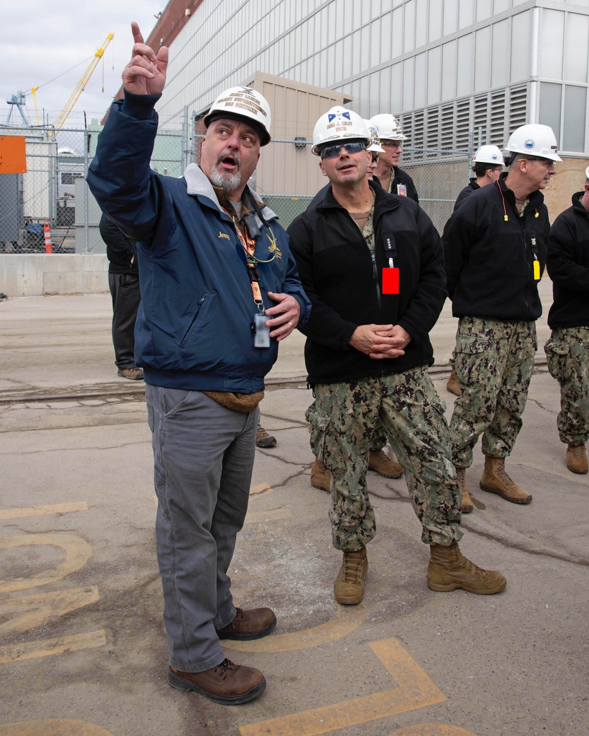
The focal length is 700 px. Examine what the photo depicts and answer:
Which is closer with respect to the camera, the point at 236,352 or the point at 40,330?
the point at 236,352

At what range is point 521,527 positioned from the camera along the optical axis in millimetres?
4008

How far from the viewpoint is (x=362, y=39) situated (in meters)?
23.0

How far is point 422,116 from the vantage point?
2039cm

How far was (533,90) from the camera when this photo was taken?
16422 mm

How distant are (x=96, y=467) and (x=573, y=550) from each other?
3.01 metres

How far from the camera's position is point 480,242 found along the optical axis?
14.0ft

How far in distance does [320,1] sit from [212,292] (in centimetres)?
2689

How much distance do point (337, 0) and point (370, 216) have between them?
24.3 metres

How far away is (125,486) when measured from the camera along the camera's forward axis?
14.5ft

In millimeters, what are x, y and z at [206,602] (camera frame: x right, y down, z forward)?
(-319, 851, 2529)

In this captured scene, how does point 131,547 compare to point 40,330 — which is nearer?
point 131,547

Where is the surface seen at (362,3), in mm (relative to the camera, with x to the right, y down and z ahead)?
(2225, -11936, 22828)

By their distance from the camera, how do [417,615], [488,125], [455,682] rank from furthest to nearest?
[488,125] > [417,615] > [455,682]

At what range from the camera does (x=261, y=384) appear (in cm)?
262

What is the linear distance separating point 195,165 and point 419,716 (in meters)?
2.12

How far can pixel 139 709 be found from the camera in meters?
2.41

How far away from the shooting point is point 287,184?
656 inches

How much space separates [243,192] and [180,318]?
65 cm

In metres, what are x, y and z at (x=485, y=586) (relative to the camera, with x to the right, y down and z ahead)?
(0.88, 1.01, 3.23)

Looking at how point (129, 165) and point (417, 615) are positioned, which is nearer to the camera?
point (129, 165)

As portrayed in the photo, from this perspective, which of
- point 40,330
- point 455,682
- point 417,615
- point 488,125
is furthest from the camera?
point 488,125

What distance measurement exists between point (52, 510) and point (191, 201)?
2.36 meters
